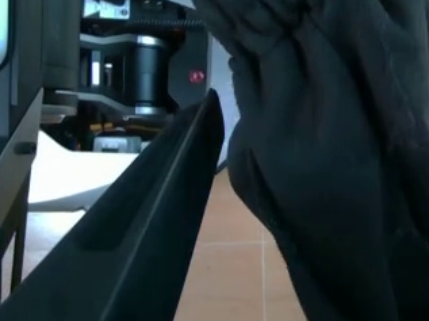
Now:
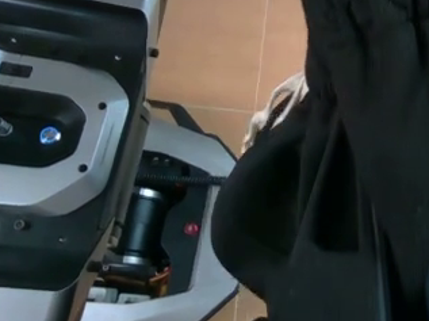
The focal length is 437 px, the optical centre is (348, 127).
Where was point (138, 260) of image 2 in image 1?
[151, 110]
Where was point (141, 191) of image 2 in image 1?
[139, 39]
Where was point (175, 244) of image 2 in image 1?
[182, 93]
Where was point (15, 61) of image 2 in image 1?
out of view
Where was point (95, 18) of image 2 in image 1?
out of view
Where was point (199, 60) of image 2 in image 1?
out of view
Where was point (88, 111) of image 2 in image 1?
out of view
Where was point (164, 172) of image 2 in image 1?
[158, 17]
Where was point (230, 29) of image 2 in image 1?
out of view
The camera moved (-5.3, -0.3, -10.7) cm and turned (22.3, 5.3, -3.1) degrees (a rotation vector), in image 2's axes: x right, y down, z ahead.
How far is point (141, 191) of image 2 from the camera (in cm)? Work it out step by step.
In image 1: (139, 39)
Lens distortion: small
With the camera's turn undone = (139, 39) rotated by (-22.3, -5.3, 3.1) degrees = (89, 198)
Disparity in x = 89 - 141 = -52 px
Pixels from centre = 89 - 348 = -259 px
Depth = (focal length * move right - pixels from centre * move ahead) / disparity = (437 * (-5.3) - (-259) * (-10.7)) / (-52) = (-2316.1 - 2771.3) / (-52) = -5087.4 / (-52) = 97.8 cm
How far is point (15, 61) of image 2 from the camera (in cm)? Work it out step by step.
In image 1: out of view, so can't triangulate
Estimated depth ~ 39.9 cm
